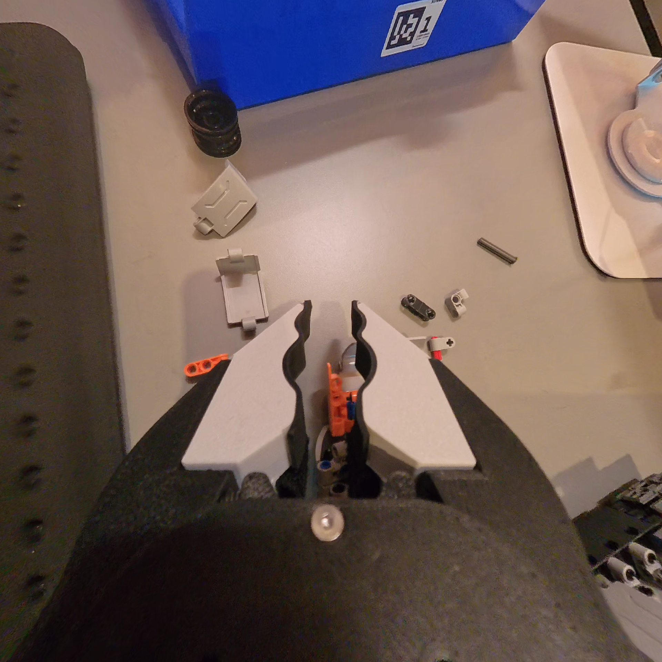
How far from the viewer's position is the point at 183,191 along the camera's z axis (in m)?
0.178

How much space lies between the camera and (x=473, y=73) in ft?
0.778

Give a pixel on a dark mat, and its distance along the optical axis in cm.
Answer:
[43, 250], 13.9 cm

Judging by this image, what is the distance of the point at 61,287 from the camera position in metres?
0.139

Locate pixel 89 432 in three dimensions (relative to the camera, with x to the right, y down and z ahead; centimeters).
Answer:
(-11.5, 4.8, 13.2)

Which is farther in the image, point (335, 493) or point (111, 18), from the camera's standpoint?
point (111, 18)

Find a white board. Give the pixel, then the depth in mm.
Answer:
(591, 161), 238 mm

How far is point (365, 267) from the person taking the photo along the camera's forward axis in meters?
0.191

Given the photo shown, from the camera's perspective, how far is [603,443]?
19.8 centimetres

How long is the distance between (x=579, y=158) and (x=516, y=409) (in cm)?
22.2

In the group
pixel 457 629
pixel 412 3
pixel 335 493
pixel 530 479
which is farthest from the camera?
pixel 412 3

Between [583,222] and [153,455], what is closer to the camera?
[153,455]

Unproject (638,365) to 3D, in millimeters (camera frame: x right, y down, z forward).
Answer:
(237, 26, 214)

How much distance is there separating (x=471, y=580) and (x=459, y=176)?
0.816ft

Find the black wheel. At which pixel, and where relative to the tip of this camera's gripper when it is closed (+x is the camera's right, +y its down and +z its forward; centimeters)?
[213,123], offset (-7.4, -11.5, 2.1)

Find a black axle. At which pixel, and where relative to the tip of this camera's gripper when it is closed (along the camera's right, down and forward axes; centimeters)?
[496,250], offset (12.2, -4.5, 5.4)

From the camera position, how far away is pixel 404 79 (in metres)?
0.223

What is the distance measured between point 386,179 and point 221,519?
0.222 metres

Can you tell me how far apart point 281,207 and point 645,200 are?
31.3 centimetres

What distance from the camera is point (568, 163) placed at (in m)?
0.233

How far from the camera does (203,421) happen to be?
72 millimetres
